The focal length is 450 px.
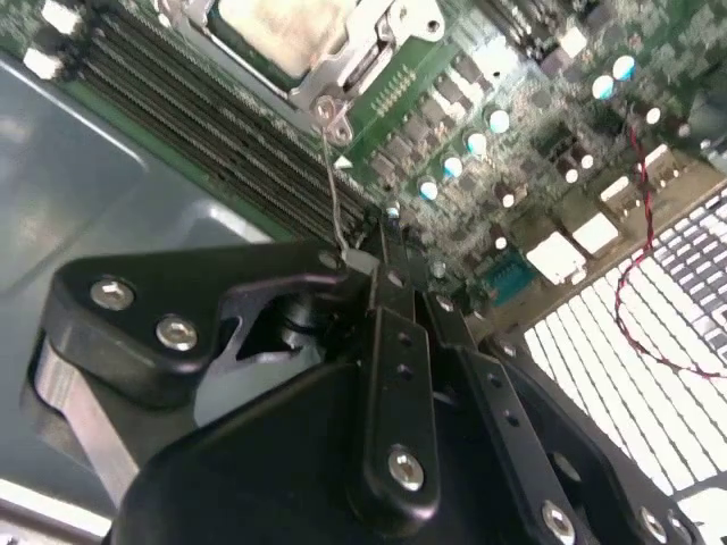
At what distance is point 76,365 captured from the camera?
6.8 cm

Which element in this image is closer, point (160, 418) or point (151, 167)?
point (160, 418)

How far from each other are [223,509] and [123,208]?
0.631ft

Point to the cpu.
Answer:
(281, 28)

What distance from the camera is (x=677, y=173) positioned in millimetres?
185

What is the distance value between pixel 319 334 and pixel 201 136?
0.423 feet

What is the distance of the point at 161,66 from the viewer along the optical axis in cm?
18.2

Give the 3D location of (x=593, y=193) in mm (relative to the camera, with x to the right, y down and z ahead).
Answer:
(102, -34, 196)

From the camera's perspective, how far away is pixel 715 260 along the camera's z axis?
6.08 inches

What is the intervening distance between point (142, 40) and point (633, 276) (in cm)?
21.5

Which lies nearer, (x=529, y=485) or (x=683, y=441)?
(x=529, y=485)

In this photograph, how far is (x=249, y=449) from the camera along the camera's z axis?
0.062 metres

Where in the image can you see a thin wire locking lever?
[334,195]

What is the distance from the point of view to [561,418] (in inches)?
3.83

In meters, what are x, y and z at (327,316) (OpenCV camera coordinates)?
(-0.008, 0.011, 0.111)

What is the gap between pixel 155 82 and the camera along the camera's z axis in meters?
0.185

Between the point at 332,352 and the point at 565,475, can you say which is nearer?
the point at 565,475

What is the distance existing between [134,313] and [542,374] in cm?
9.2

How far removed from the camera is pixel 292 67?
6.89 inches
